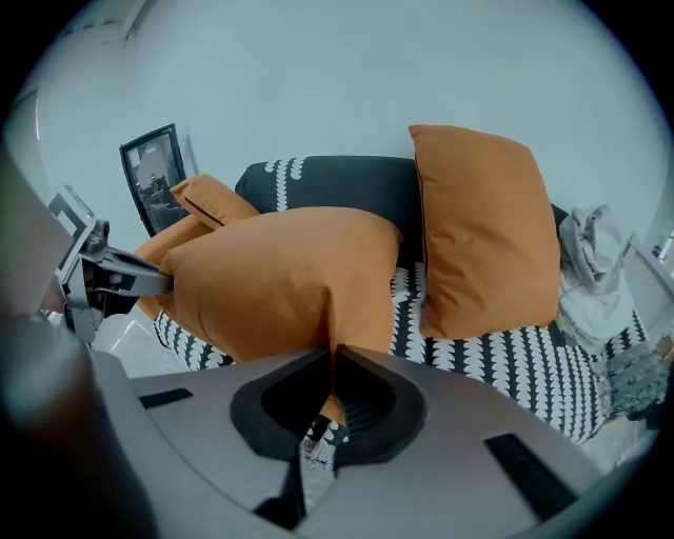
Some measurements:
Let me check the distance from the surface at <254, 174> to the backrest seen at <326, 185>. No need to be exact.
I get 35 centimeters.
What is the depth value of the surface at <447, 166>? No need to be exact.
It's roughly 27 centimeters from the lens.
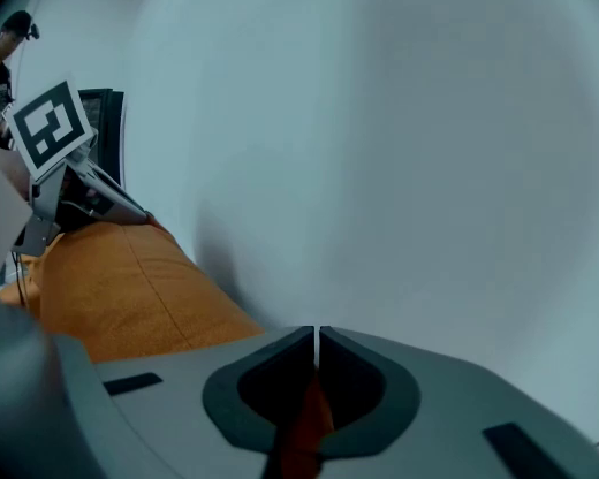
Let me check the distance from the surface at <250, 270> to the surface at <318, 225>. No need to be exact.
I get 12 centimeters.
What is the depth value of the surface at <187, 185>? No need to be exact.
It's roughly 28 centimeters from the lens.
